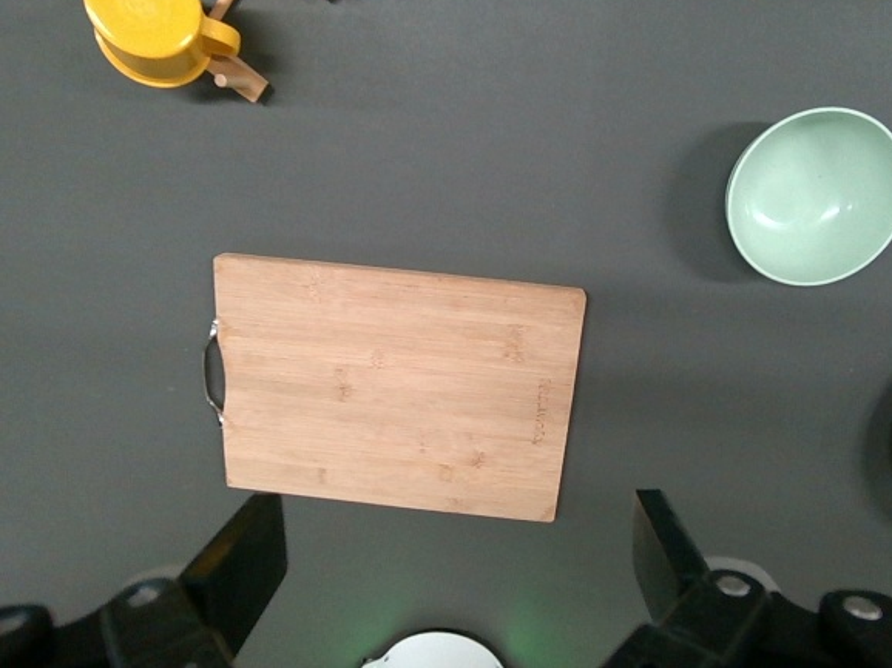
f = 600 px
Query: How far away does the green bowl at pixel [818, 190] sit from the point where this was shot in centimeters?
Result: 48.5 cm
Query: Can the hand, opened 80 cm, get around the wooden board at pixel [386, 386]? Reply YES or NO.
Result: YES
